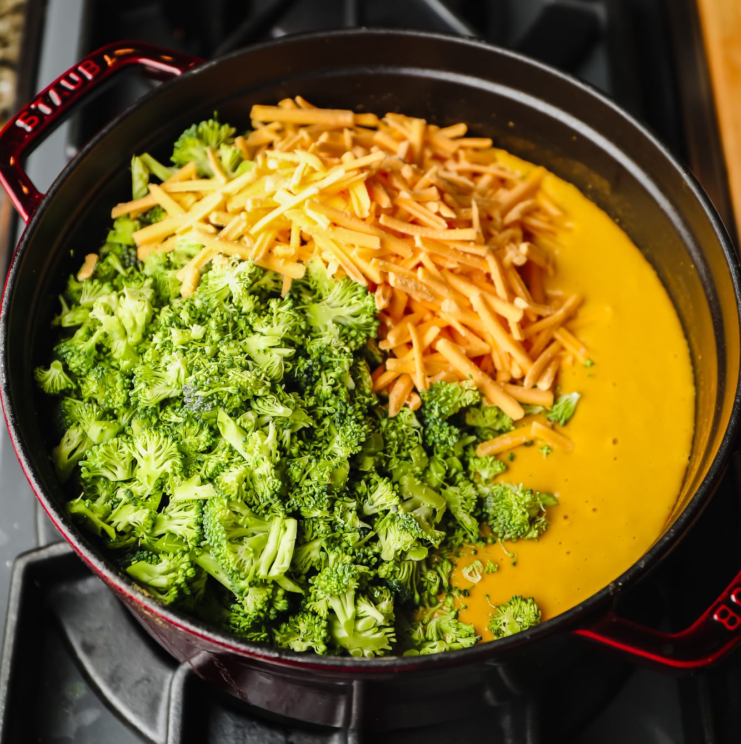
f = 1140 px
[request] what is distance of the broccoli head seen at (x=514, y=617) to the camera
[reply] about 40.1 centimeters
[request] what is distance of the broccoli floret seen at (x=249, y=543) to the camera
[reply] about 37.9 centimeters
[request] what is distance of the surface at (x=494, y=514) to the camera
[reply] about 42.0 centimeters
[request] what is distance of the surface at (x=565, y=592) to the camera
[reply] about 41.5 centimeters
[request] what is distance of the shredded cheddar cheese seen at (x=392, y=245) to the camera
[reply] about 43.6 centimeters
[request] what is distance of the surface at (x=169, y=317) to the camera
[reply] about 41.4 centimeters
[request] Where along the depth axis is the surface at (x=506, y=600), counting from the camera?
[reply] about 41.2 centimeters
